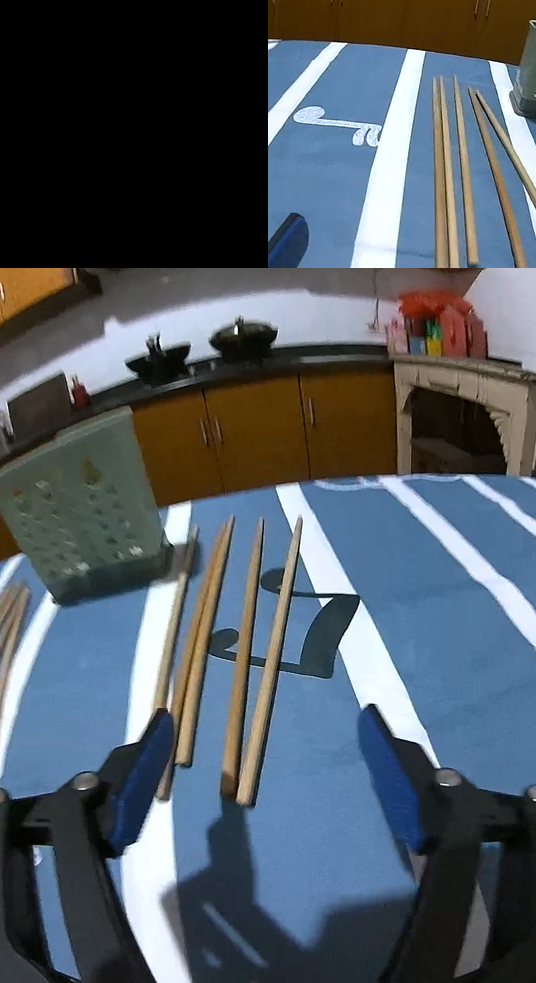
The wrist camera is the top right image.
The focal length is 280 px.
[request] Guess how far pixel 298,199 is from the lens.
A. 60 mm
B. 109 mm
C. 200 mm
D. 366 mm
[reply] C
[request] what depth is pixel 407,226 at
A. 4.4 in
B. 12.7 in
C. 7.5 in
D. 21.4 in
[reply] C
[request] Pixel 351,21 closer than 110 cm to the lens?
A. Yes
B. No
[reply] B
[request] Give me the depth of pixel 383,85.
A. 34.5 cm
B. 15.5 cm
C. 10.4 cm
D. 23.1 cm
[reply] A
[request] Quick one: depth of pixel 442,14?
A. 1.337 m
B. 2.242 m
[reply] A
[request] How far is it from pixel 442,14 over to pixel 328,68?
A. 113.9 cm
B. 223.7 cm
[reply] A
